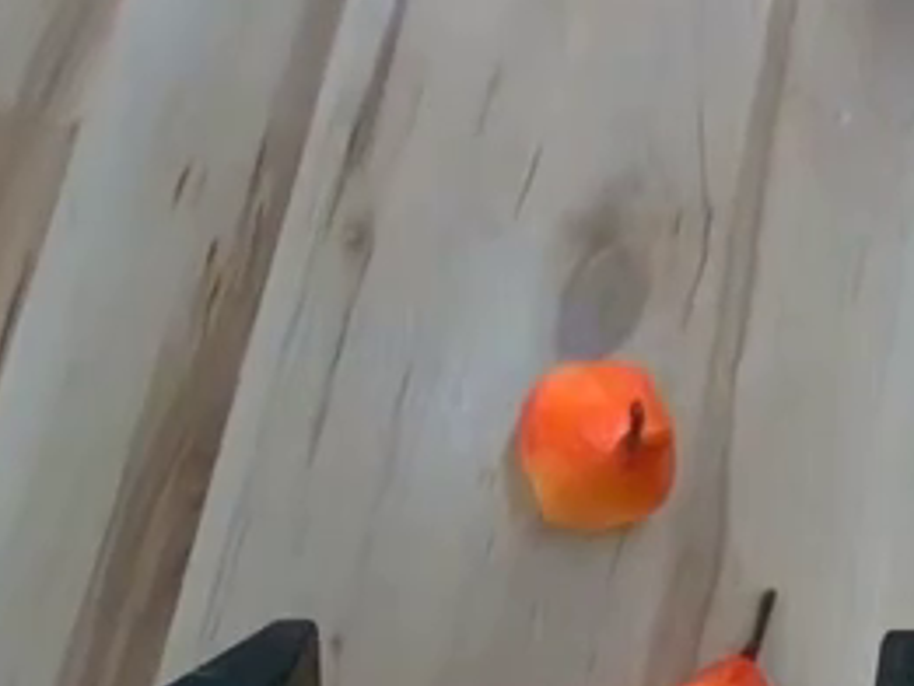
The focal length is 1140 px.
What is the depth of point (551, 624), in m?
0.216
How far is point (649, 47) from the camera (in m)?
0.241
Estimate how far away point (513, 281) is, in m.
0.228
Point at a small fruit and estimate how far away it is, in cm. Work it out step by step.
Location: (593, 418)
Edge pixels: (586, 366), (606, 526)
Size in pixels = sqrt((606 - 586)^2 + (526 - 366)^2) = 161 px
Real size: about 2.9 cm
Depth = focal length * real size / size in pixels = 1140 * 2.9 / 161 = 20.5 cm
